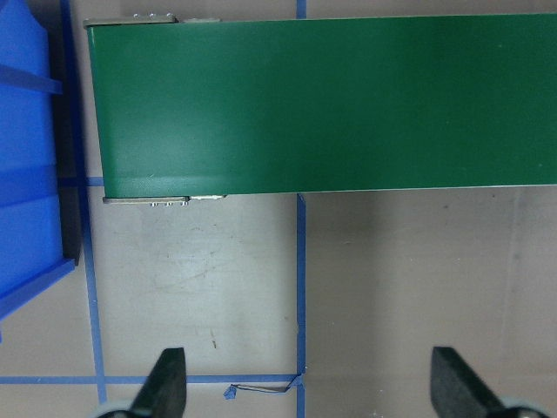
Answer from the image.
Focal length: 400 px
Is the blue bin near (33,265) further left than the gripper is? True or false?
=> True.
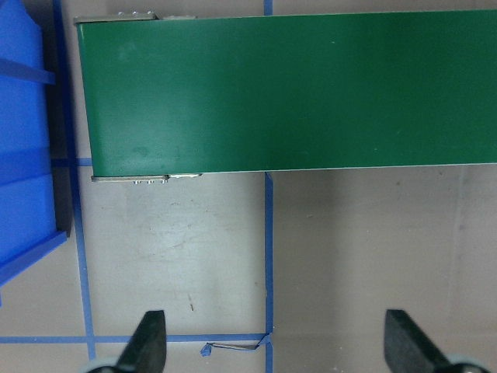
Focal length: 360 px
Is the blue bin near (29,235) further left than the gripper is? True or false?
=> True.
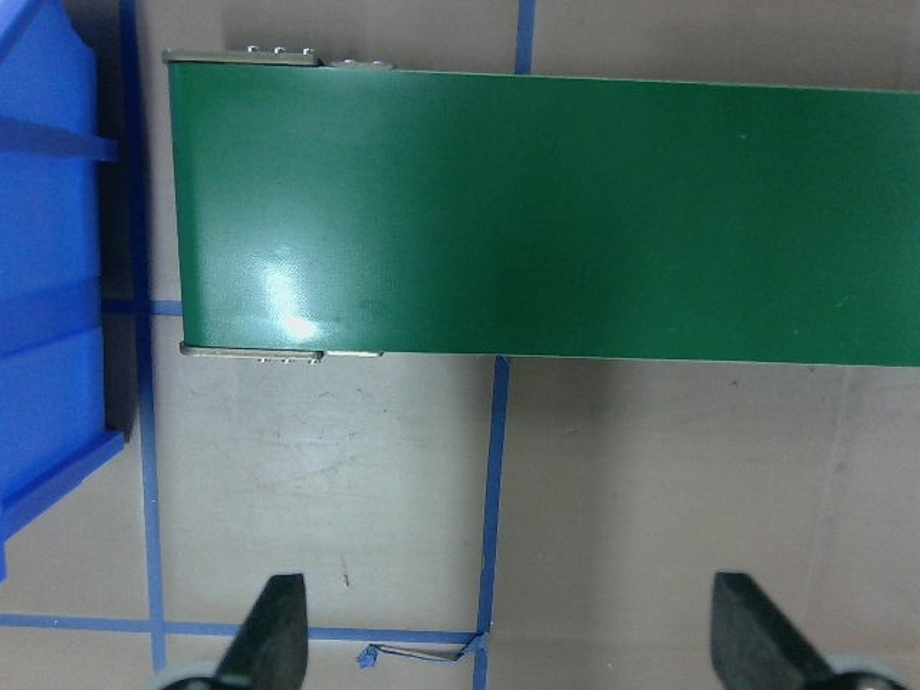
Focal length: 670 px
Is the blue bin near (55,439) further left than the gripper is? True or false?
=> True.
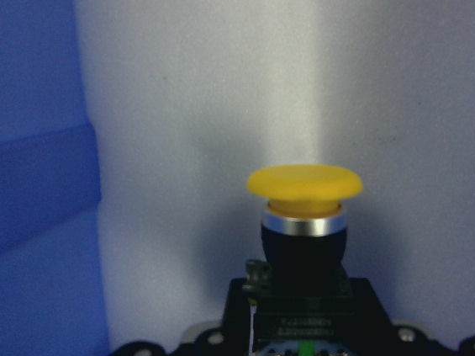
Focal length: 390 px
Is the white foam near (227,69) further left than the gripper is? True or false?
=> True.
